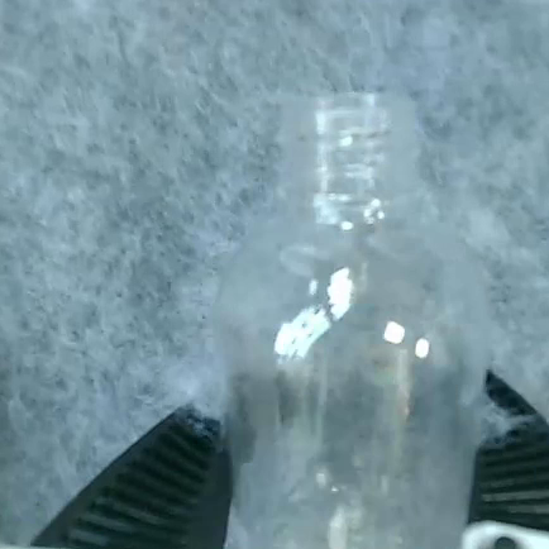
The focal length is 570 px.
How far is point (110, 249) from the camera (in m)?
0.11
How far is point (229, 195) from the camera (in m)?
0.11
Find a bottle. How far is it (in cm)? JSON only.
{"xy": [353, 310], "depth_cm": 10.7}
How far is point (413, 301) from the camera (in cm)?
10.5
